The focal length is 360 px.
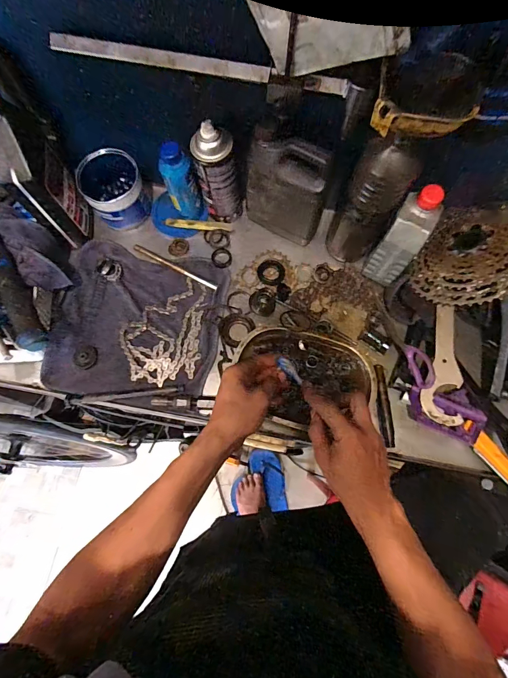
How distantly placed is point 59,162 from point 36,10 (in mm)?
180

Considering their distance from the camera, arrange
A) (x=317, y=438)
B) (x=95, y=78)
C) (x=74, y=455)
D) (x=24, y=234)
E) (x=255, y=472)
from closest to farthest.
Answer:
(x=317, y=438)
(x=95, y=78)
(x=24, y=234)
(x=74, y=455)
(x=255, y=472)

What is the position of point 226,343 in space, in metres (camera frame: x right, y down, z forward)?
(-0.046, 0.008, 0.600)

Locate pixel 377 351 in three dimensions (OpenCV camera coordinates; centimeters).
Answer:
(20.0, 2.0, 58.8)

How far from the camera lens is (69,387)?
0.57m

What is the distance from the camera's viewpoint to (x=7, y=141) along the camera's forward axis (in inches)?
18.53

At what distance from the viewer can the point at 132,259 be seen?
65.4cm

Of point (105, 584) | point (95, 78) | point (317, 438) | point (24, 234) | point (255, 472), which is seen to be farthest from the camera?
point (255, 472)

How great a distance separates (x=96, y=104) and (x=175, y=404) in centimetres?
45.6

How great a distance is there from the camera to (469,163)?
0.57 m

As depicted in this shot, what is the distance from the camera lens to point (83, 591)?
1.094 feet

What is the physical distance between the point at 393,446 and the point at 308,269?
320 mm

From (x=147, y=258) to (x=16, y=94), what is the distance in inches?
11.88

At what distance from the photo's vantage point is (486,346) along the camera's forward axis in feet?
1.96

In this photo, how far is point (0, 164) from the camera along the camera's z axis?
47.7 centimetres

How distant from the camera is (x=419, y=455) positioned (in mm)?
553

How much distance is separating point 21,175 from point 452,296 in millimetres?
636

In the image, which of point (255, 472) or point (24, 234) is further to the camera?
point (255, 472)

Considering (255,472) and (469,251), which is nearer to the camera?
(469,251)

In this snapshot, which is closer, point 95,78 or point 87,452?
point 95,78

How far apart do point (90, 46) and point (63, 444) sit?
1.04 meters

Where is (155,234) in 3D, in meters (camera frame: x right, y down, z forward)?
(-0.181, -0.193, 0.668)

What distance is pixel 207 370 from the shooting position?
0.58m
